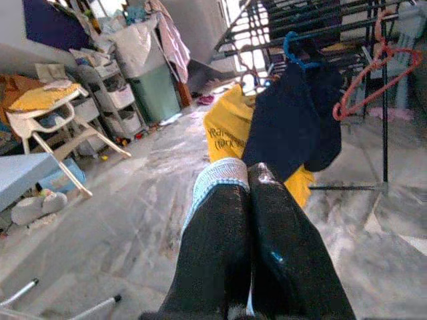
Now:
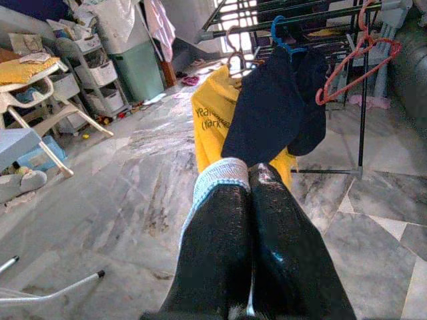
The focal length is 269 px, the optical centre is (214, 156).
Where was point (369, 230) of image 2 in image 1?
[401, 251]
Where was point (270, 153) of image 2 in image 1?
[287, 171]
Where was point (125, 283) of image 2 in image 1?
[141, 308]
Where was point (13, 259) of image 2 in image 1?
[33, 282]
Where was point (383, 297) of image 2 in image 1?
out of view
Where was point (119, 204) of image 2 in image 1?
[137, 225]
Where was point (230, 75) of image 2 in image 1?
[243, 93]
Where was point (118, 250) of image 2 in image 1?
[135, 273]
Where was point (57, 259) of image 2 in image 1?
[75, 283]
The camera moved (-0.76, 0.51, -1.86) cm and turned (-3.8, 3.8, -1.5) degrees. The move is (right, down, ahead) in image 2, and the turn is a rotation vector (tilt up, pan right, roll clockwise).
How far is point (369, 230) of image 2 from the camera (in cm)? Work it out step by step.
Match in image 1: (401, 251)
Lens distortion: small
Without the rotation = (401, 251) rotated by (3.8, -3.8, 1.5) degrees = (370, 232)
Disparity in y = 232 − 230 = 2 px, too small to triangulate
Depth ≈ 105.4 cm
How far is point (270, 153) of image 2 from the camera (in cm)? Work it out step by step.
Match in image 1: (287, 171)
Lens distortion: small
Without the rotation = (287, 171) rotated by (3.8, -3.8, 1.5) degrees = (268, 155)
Disparity in x = 268 − 270 = -2 px, too small to triangulate
Depth ≈ 79.6 cm
